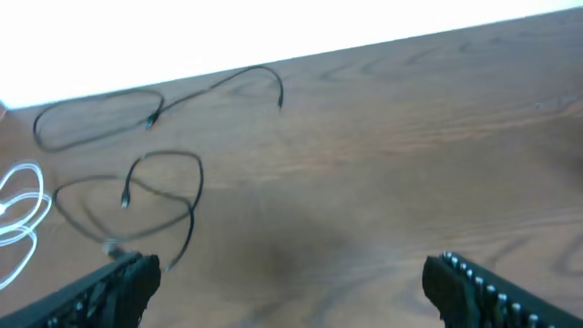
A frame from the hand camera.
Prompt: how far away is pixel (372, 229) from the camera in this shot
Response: Maybe 408mm.

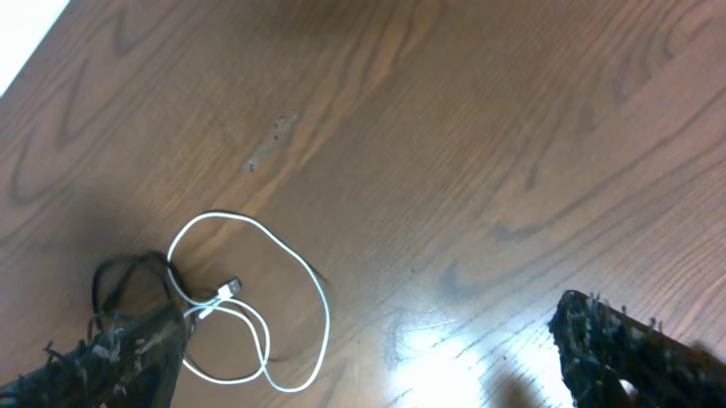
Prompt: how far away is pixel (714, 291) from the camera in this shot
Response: Maybe 326mm.

